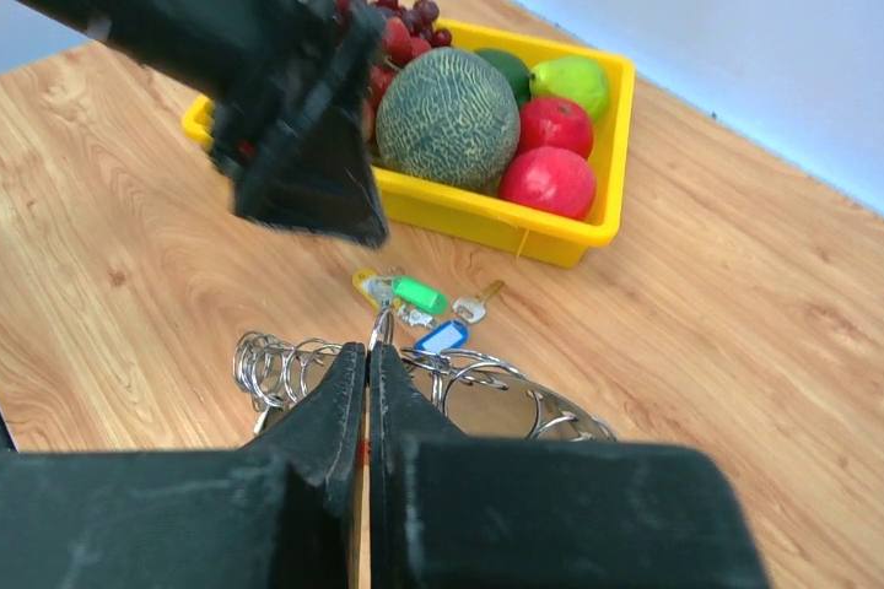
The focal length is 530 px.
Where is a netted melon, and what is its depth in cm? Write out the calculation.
Pixel: (449, 117)
Opposite edges: (382, 99), (518, 132)
Apparent size = √((518 - 382)² + (132 - 99)²) = 140 px
Real size ≈ 11.1 cm
Depth = focal length × real size / apparent size = 530 × 11.1 / 140 = 42.0 cm
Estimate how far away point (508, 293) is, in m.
0.435
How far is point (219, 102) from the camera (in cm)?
22.9
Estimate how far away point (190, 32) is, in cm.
20.5
